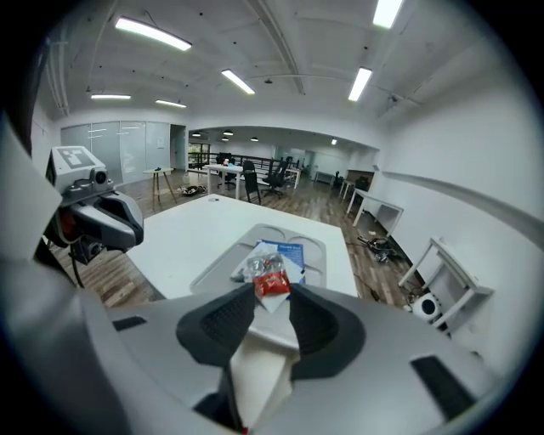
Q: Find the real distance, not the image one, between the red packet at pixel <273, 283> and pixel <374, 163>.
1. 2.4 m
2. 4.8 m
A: 2
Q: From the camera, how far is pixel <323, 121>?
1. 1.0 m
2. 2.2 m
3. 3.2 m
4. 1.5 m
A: 3
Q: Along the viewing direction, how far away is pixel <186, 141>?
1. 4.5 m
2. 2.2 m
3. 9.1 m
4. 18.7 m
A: 1
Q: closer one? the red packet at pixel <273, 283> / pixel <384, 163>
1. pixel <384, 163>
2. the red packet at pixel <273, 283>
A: 2
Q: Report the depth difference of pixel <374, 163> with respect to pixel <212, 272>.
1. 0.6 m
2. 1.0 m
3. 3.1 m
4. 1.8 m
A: 3
